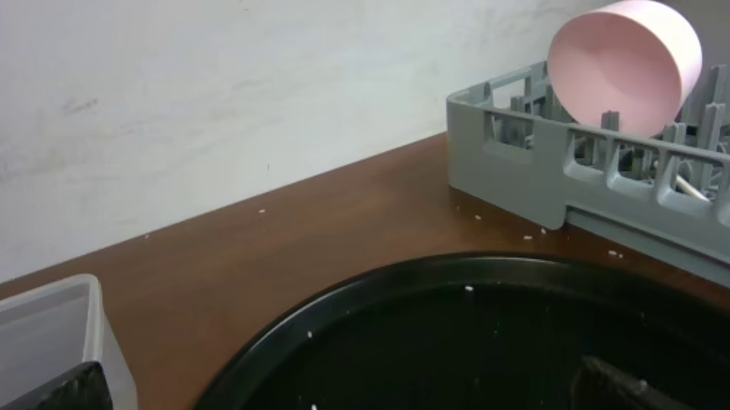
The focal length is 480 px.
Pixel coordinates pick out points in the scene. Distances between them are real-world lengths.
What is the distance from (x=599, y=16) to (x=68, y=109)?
1.739 ft

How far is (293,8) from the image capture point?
580 mm

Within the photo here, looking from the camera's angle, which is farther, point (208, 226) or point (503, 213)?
point (208, 226)

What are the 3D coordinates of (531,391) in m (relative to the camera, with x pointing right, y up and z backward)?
(0.102, -0.115, -0.293)

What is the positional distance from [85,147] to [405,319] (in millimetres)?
419

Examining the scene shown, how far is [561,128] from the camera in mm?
409

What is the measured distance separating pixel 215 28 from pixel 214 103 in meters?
0.09

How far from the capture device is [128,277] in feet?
1.66

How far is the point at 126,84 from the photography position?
1.736 ft

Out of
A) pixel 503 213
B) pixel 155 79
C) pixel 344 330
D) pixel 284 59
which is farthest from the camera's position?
pixel 284 59

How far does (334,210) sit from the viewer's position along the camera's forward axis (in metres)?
0.56

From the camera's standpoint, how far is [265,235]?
538 mm

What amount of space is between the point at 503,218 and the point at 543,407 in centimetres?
22.9

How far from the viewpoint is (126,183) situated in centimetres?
56.4

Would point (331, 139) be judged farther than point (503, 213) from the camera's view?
Yes

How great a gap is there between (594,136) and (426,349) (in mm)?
214

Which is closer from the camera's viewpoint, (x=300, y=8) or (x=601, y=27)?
(x=601, y=27)

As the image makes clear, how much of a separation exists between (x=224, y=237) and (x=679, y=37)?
46.7 cm

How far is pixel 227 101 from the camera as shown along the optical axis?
0.58m

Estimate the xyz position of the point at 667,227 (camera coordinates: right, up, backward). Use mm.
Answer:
(220, -17, -353)

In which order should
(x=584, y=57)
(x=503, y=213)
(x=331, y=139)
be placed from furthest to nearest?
(x=331, y=139) → (x=503, y=213) → (x=584, y=57)

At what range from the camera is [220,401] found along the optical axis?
304 mm

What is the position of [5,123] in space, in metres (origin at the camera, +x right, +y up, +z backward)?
(-0.387, 0.087, -0.491)
